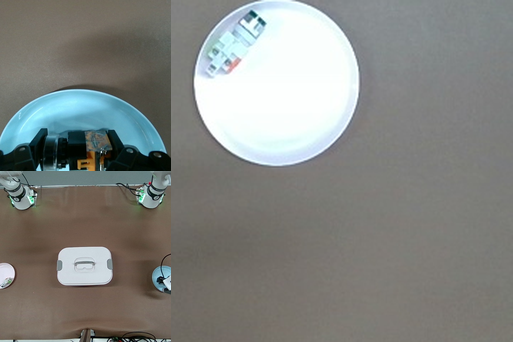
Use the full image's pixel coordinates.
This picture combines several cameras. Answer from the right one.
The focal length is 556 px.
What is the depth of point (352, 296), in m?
0.672
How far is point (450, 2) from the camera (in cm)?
61.4
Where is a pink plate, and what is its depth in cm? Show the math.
Position in the image: (282, 95)
Edges: (193, 82), (358, 82)
Size in the image = 358 - 193 = 165 px
Actual size ~ 18.7 cm
Depth = focal length * actual size / size in the image = 556 * 18.7 / 165 = 63.0 cm
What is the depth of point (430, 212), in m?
0.652
